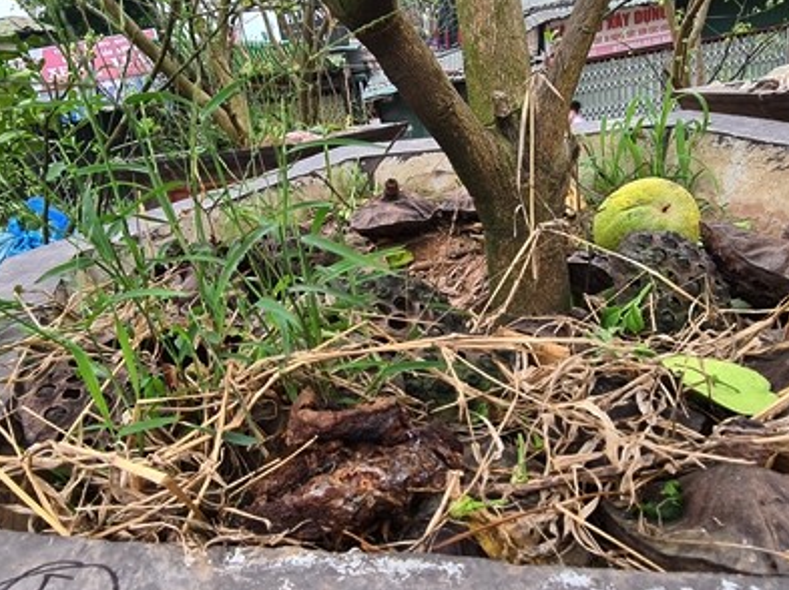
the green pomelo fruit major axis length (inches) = 3.9
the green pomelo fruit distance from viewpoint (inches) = 31.1
